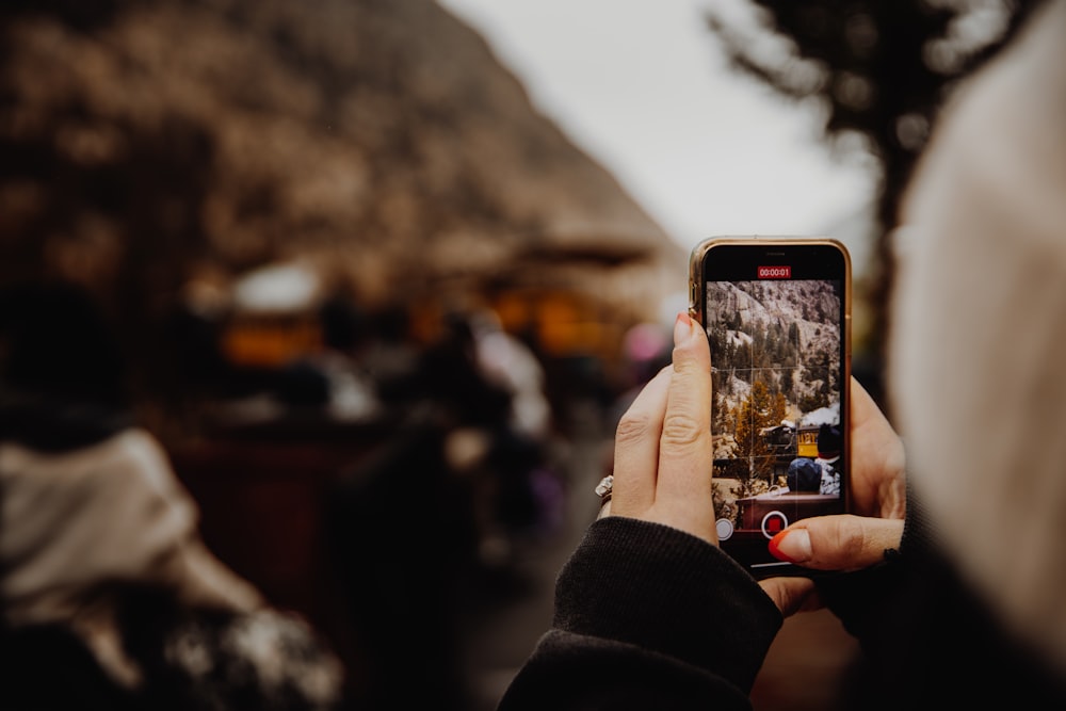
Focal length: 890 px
3D dist the smartphone located at x=775, y=386 to the spot at pixel x=689, y=422 - 42 mm.
the smartphone camera distance - 388 mm.
Euclidean the spot at pixel x=732, y=330–the spot at pixel x=611, y=584 - 122 mm.
